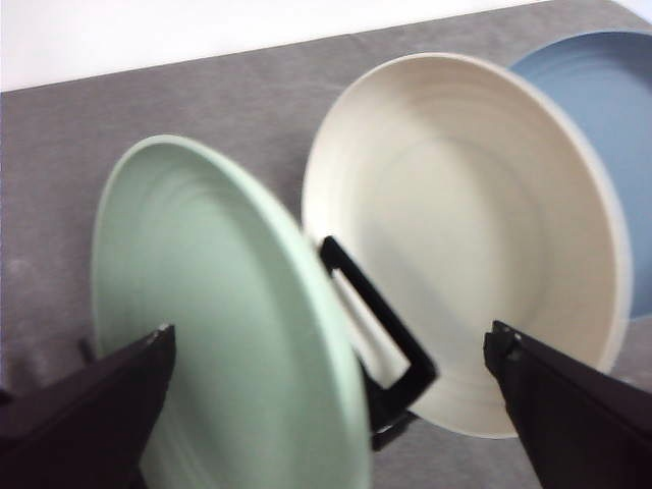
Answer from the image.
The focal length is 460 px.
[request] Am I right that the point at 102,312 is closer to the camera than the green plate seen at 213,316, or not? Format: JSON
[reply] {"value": false}
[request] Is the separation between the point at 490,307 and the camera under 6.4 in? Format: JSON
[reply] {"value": false}
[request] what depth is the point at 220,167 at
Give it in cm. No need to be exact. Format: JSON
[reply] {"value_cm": 17}
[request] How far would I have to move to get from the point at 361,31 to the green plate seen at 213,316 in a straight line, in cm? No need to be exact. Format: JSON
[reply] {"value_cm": 54}
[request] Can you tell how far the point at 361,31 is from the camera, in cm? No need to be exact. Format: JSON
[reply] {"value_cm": 63}
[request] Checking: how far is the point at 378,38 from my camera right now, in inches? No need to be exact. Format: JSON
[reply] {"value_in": 25}
